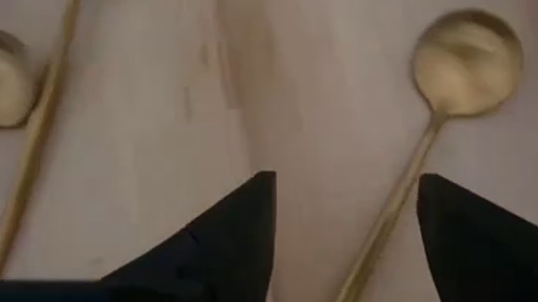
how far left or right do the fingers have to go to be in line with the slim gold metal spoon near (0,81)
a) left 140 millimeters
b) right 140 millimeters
a

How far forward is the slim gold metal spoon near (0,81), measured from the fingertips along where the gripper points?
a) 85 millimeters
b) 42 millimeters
a

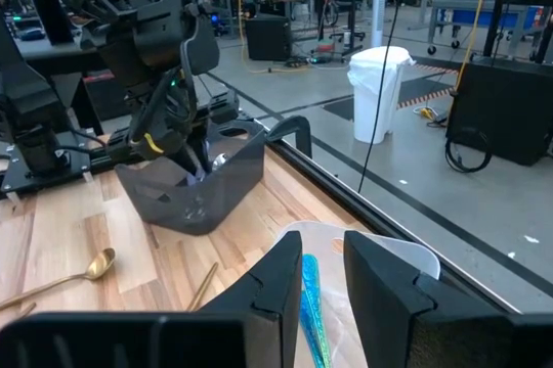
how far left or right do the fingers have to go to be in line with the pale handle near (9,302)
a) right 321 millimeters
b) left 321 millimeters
b

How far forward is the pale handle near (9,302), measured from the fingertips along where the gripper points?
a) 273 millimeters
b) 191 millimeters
b

